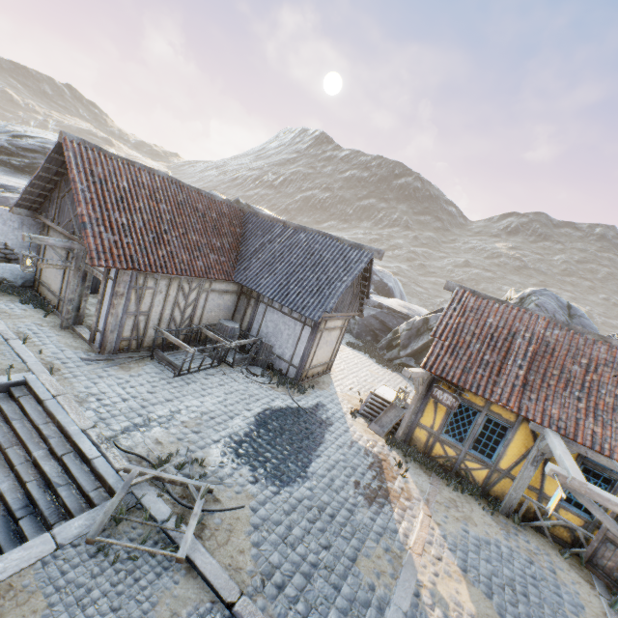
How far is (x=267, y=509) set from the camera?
644 centimetres

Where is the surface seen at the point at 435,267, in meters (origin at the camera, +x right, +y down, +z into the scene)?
(29.33, -9.48, 71.38)

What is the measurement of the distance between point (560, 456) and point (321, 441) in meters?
5.82

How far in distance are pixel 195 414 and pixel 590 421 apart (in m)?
10.7

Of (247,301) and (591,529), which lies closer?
(591,529)

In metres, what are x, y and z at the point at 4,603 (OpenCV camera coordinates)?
(-3.81, 3.68, 3.87)

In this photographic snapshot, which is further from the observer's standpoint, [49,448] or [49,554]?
[49,448]

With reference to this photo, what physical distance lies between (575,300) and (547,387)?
77.7m

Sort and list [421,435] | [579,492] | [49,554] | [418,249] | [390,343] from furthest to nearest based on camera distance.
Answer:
[418,249]
[390,343]
[421,435]
[579,492]
[49,554]

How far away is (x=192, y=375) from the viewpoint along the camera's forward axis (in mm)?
10461

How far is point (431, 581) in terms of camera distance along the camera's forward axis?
614cm

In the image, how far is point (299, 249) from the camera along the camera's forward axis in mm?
13336

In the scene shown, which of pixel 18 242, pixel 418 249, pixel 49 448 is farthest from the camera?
pixel 418 249

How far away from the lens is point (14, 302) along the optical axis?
11008mm

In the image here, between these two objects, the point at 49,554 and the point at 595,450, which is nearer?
the point at 49,554

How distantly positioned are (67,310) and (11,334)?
1.57m

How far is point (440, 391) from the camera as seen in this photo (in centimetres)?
969

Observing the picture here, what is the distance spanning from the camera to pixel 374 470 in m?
8.89

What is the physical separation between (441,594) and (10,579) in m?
7.05

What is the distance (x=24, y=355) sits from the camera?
8.34m

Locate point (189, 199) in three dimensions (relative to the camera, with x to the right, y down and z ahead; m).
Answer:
(-4.88, -4.49, 12.65)

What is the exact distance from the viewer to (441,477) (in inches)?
378

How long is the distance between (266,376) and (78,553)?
26.0 ft
